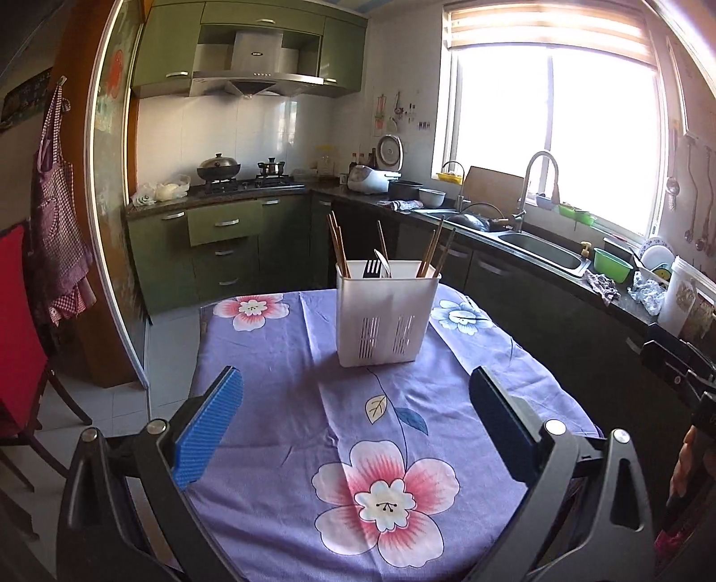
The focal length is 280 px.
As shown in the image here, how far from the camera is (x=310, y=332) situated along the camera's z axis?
1.643ft

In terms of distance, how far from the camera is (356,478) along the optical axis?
10.25 inches

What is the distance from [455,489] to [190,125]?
2.419 m

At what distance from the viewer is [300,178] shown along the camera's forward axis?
7.314 ft

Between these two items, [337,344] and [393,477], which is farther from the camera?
[337,344]

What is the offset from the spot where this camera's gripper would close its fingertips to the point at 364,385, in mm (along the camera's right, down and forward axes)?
(14, 103, 266)

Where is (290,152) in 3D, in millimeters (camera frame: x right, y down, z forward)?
(-574, -1232, 2150)

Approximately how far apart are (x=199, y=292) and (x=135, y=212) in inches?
28.01

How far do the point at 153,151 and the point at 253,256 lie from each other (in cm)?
120.5

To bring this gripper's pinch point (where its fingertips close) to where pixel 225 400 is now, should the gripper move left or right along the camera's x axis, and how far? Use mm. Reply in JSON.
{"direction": "left", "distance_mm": 51}

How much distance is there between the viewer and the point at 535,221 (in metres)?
1.164

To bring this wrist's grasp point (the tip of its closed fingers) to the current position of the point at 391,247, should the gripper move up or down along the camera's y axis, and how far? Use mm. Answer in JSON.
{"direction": "up", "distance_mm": 254}

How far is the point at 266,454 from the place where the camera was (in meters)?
0.276

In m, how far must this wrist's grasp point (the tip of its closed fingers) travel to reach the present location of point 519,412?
0.079

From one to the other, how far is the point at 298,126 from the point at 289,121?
0.307ft

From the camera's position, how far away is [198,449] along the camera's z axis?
0.222 ft

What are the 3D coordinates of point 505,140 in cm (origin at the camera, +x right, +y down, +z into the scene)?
(87.8, -89.3, 125.8)

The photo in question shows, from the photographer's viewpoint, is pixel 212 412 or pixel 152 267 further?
pixel 152 267

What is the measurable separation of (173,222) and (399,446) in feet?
5.493

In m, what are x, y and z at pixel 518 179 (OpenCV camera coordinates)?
(0.864, -0.604, 1.191)

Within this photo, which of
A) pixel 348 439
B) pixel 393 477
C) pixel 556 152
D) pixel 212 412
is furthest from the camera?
pixel 556 152

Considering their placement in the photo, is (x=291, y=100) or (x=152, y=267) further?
(x=291, y=100)

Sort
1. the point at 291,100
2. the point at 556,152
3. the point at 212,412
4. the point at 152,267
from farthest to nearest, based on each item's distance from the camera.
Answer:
the point at 291,100, the point at 152,267, the point at 556,152, the point at 212,412

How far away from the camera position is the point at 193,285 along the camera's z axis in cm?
161.8

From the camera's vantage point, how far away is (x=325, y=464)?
275 mm

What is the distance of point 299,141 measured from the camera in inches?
84.54

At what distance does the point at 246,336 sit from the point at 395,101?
1.989m
